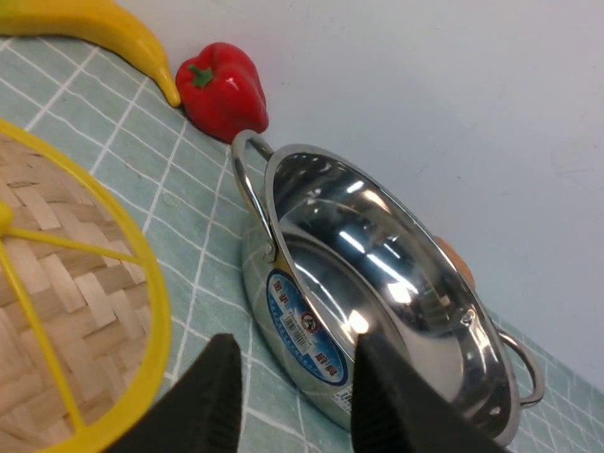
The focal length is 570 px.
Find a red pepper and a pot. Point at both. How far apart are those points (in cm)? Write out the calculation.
Red pepper: at (218, 82), depth ≈ 49.5 cm
Pot: at (352, 274), depth ≈ 53.0 cm
Offset across the image ≈ 20.8 cm
Depth offset = 53.0 - 49.5 = 3.5 cm
Total distance = sqrt(offset across the image^2 + depth offset^2) = sqrt(20.8^2 + 3.5^2) = 21.1 cm
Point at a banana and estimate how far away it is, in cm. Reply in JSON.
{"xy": [94, 21], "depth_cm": 46.6}
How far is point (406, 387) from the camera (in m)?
0.091
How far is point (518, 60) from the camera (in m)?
0.545
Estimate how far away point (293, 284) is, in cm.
34.4
